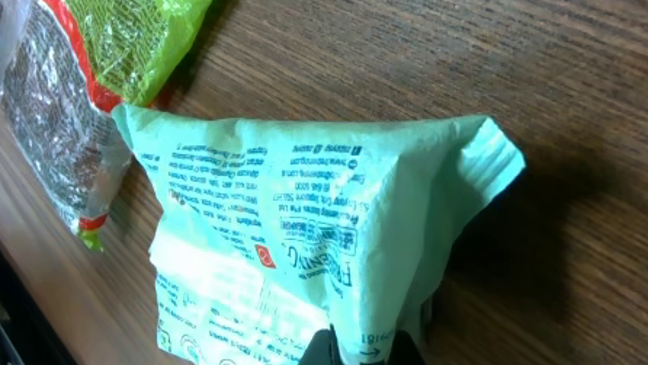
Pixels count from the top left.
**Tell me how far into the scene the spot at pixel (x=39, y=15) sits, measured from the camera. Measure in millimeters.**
176

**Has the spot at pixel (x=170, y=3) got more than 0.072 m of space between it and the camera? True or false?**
true

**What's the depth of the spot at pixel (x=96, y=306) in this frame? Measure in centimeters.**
29.7

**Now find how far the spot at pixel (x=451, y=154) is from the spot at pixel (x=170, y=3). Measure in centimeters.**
9.6

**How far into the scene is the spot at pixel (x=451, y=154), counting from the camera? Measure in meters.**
0.074

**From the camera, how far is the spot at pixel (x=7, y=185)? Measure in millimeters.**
370

